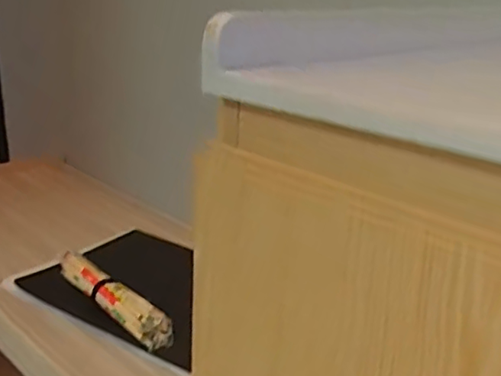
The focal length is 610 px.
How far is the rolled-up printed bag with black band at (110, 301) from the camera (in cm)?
80.9
